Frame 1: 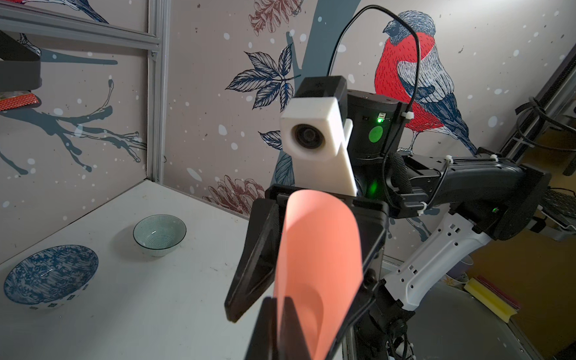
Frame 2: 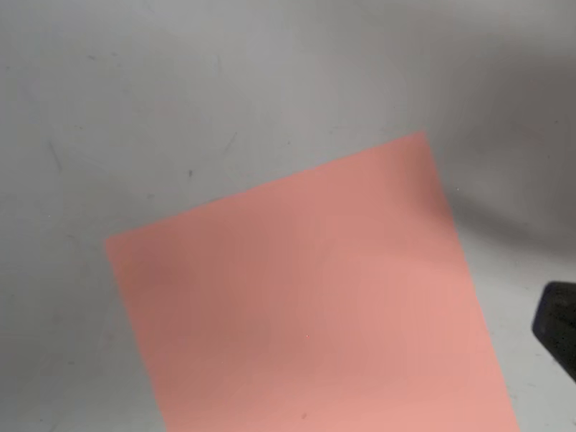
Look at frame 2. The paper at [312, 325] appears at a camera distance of 158 millimeters.
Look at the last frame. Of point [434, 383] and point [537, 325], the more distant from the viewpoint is point [434, 383].
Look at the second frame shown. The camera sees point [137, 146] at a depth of 147 millimeters.
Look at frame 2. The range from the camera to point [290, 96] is 163 millimeters.
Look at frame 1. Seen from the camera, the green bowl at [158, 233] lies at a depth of 556 millimeters.
